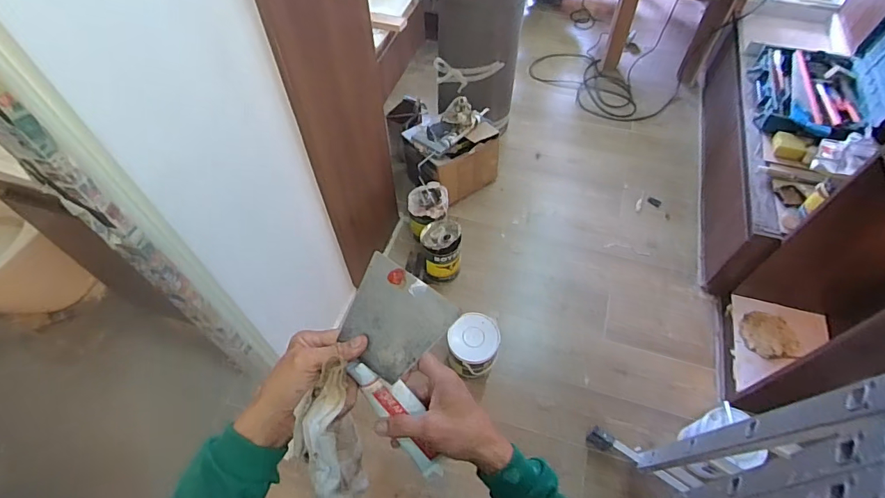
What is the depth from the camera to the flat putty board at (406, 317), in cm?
44.6
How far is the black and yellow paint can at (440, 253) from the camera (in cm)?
177.8
